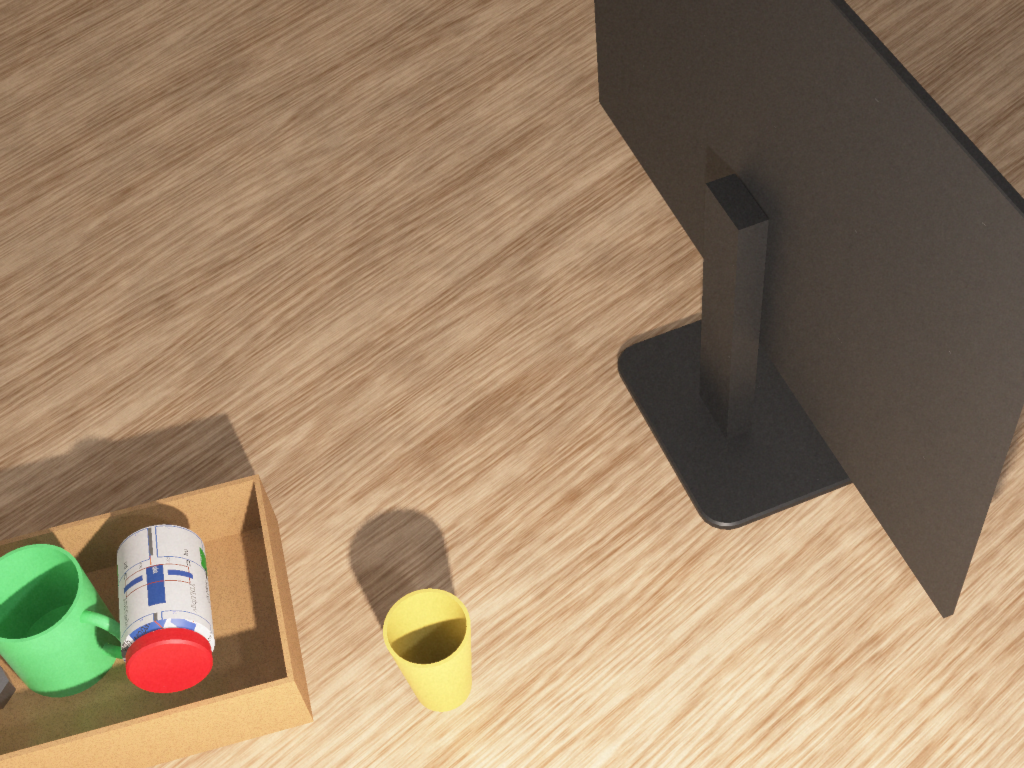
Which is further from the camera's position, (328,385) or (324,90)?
(324,90)

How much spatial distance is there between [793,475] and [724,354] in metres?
0.13

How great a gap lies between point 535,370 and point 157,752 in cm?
48.5

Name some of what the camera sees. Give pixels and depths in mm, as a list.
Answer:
- jar (164, 608): 1079 mm
- mug (38, 606): 1201 mm

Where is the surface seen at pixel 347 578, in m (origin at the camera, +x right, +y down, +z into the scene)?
(-0.142, 0.168, 1.216)

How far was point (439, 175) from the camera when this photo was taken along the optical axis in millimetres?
1511

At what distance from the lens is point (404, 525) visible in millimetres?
1244

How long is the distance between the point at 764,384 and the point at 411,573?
366mm

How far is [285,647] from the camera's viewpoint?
1.10 meters

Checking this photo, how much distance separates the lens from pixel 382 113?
1.58m

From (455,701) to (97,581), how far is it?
0.35 meters

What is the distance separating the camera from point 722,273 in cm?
111.2

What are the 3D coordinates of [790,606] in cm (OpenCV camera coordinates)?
(23.0, 18.4, 116.3)

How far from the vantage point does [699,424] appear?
4.168 feet

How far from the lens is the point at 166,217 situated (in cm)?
150.9

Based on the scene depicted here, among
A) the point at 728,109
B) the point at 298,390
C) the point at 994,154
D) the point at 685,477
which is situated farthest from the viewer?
the point at 994,154

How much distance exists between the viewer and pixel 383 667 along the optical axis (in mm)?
1162

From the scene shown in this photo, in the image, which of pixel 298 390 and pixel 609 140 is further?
pixel 609 140
